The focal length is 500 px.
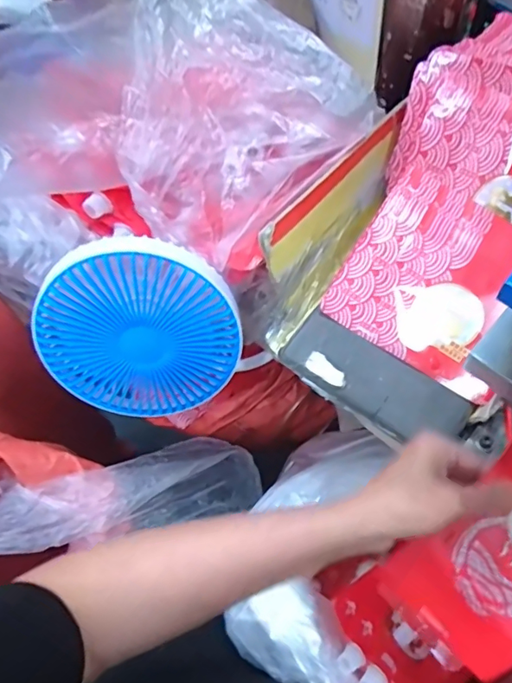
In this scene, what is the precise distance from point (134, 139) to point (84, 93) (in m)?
0.152

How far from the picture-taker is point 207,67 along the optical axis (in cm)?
46.2

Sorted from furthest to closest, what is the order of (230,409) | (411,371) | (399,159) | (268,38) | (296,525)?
(230,409) → (399,159) → (268,38) → (411,371) → (296,525)

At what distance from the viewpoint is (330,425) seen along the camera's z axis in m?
0.799

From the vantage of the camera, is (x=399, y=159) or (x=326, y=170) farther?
(x=399, y=159)

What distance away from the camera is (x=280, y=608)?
1.494 ft

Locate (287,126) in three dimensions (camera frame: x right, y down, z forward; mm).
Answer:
(32, -187, 482)

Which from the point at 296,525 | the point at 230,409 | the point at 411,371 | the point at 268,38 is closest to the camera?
the point at 296,525

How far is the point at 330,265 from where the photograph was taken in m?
0.515

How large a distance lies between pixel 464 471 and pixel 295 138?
327 mm

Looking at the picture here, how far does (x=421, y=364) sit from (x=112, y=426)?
0.602 meters

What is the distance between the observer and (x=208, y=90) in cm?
46.1

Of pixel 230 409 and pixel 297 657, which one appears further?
pixel 230 409

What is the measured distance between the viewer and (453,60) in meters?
0.477

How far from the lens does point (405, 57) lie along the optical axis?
53.8 cm

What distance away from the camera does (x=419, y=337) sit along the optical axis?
0.452 metres

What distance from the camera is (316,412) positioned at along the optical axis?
0.776 metres

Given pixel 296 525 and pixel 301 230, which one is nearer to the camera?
pixel 296 525

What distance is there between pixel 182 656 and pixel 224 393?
1.092ft

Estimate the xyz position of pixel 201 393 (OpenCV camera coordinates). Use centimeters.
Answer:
(-5.0, 5.2, 49.2)

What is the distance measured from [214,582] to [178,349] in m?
0.210

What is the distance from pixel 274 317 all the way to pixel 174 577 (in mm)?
260

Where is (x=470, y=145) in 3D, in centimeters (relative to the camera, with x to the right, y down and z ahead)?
(19.9, -17.8, 47.3)
